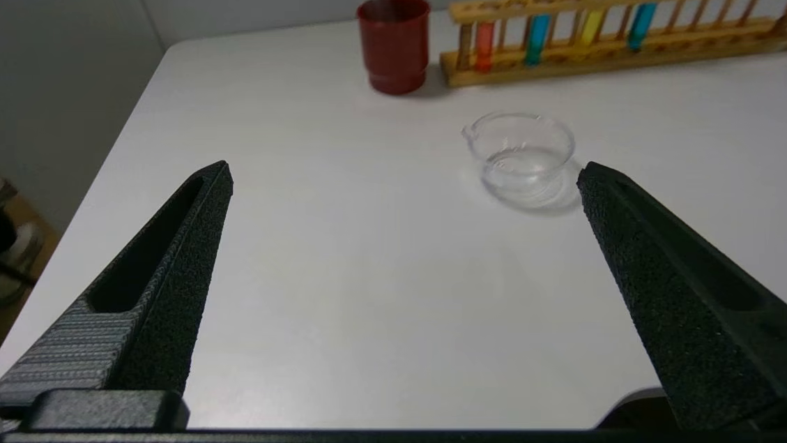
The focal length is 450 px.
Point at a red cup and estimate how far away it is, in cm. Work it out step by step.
Position in the image: (390, 37)
Edge pixels: (362, 44), (427, 44)
Size in the image = 427 − 362 = 65 px
Real size ≈ 7.2 cm
Distance from the camera = focal length × real size ÷ size in the image = 450 × 7.2 ÷ 65 = 49.8 cm
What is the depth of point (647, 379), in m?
0.273
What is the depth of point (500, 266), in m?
0.343
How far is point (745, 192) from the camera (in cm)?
37.1
